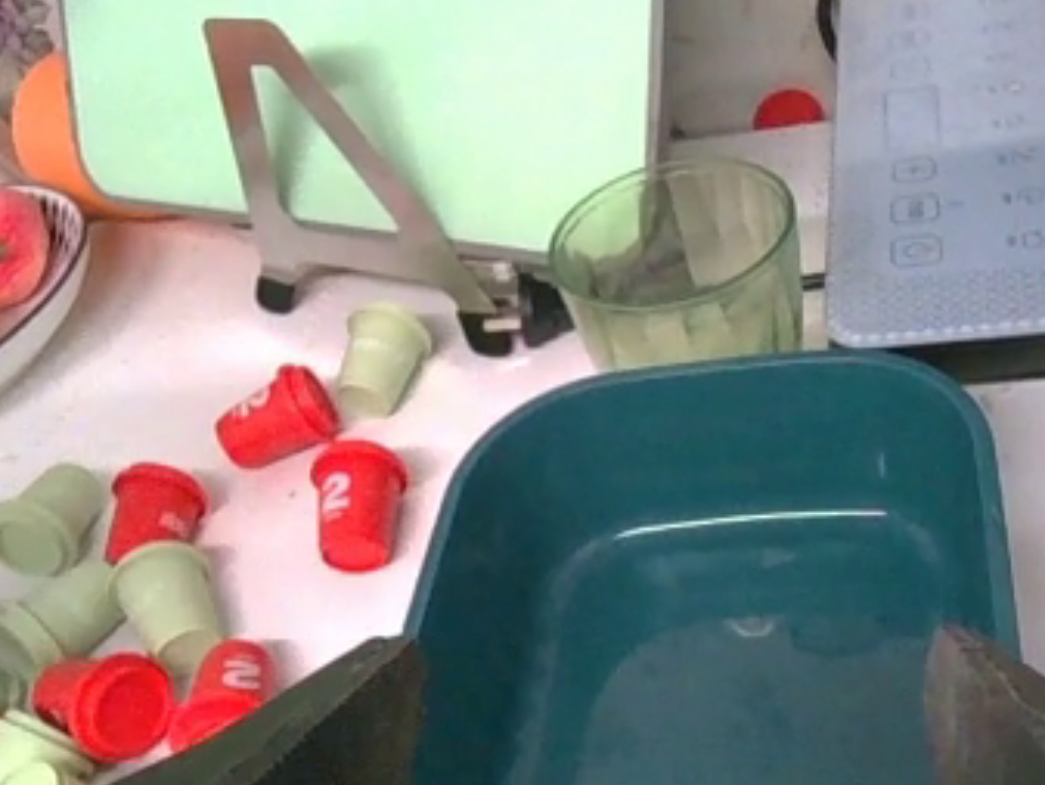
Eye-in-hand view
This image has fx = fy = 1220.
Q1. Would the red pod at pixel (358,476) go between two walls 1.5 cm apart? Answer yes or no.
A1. No.

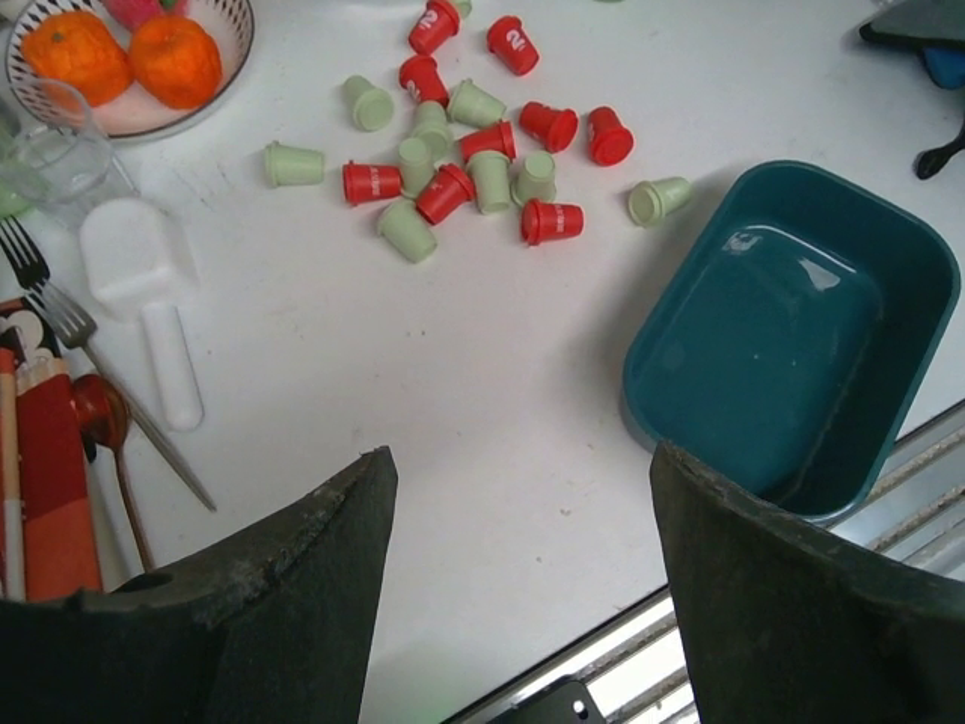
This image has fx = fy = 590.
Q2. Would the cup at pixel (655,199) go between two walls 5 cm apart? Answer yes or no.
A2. Yes.

